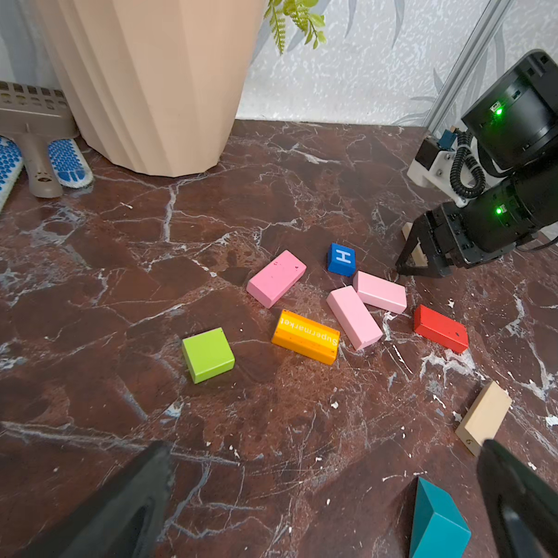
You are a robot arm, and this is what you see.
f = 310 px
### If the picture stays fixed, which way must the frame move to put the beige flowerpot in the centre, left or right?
left

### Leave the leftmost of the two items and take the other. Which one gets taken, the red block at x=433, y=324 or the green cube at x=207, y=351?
the red block

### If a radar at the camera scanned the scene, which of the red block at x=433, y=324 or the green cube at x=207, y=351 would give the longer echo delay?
the red block

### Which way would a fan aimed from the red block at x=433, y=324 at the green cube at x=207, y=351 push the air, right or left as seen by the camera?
left

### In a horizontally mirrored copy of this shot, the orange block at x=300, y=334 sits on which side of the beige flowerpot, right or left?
left

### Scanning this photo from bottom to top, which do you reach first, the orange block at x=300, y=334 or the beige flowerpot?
the orange block

